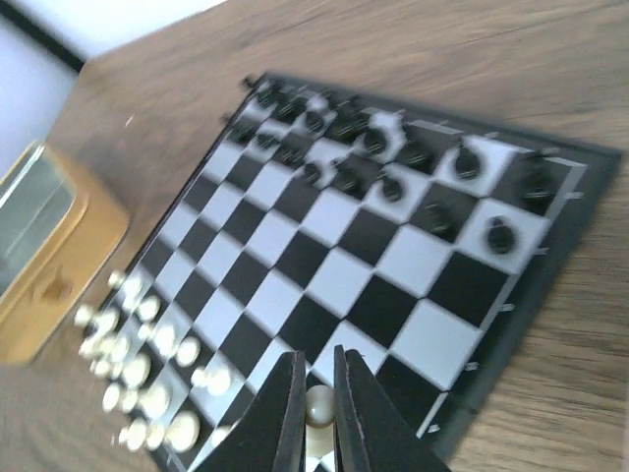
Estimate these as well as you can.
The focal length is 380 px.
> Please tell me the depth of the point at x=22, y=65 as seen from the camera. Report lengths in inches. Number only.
24.3
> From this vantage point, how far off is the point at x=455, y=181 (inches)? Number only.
8.4
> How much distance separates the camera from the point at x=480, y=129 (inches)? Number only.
8.7
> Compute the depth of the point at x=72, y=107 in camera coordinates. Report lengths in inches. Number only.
23.1
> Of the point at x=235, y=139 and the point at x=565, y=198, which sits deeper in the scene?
point at x=235, y=139
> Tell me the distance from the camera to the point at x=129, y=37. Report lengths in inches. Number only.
24.1
